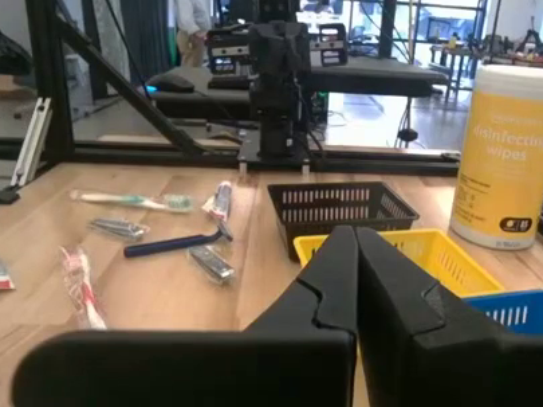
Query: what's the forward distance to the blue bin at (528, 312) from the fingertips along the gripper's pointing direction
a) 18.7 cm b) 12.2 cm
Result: a)
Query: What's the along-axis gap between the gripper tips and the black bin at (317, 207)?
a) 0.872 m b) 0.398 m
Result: b)
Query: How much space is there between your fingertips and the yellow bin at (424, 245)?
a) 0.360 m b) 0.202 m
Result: a)
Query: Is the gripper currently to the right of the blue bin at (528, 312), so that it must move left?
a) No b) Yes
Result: a)
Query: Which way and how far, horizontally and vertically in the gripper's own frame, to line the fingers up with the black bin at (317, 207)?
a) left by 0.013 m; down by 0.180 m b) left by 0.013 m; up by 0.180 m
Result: a)
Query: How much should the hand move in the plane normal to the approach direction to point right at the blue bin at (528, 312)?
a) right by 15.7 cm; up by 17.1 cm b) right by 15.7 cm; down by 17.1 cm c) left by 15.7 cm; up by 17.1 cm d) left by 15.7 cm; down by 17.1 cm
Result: b)
